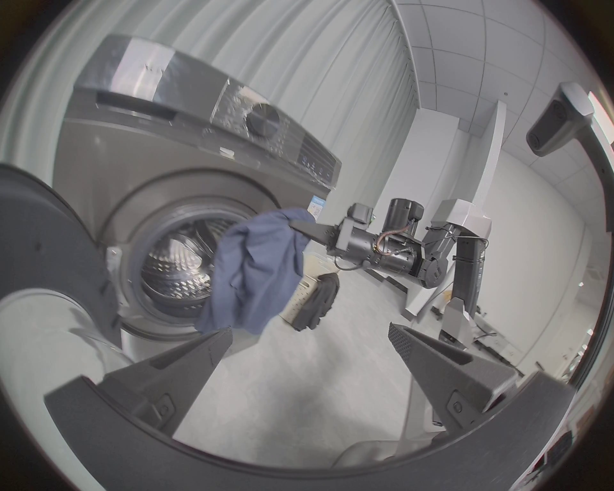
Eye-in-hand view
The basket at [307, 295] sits 0.83 meters from the camera.
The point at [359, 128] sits 1.21 meters from the camera.
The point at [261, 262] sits 0.23 meters from the camera.
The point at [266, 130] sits 0.24 meters from the camera.
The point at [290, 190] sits 0.38 meters from the camera.
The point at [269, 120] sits 0.24 meters from the camera.
